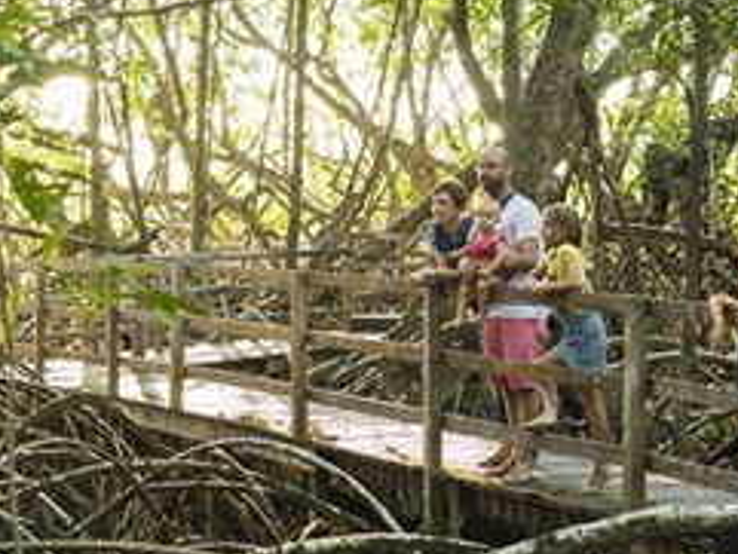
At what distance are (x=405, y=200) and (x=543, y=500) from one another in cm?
932

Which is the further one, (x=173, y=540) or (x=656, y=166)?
(x=656, y=166)

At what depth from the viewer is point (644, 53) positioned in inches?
314

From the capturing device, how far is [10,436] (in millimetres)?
2333

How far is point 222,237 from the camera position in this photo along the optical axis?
45.4 ft

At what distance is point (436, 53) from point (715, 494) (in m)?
8.71

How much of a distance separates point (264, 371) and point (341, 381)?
1.68m

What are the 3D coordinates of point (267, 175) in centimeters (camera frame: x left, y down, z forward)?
(86, -86, 1326)

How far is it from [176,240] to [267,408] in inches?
177

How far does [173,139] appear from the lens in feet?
43.1

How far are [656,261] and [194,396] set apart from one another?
126 inches

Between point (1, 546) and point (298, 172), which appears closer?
point (1, 546)

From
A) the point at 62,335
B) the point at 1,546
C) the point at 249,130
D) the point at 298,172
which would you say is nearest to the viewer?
the point at 1,546

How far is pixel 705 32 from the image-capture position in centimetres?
635

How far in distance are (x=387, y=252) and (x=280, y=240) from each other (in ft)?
6.22

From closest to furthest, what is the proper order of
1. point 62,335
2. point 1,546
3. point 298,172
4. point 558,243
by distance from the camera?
point 1,546 < point 558,243 < point 298,172 < point 62,335

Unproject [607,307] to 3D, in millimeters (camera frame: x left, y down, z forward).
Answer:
(-803, 102, 5250)

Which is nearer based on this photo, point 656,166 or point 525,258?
point 525,258

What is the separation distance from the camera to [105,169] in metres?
11.1

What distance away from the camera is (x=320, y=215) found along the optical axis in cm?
1280

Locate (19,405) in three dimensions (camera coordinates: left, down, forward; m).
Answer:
(1.40, 0.51, 6.27)

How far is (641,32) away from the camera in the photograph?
7990mm

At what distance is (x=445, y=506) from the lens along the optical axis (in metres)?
6.04
